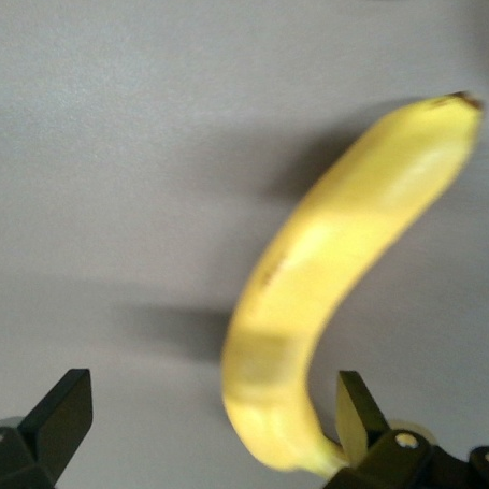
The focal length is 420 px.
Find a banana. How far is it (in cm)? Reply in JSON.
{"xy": [404, 161], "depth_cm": 15.3}
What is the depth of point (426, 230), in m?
0.193
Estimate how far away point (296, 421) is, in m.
0.189
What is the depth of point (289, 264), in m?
0.164
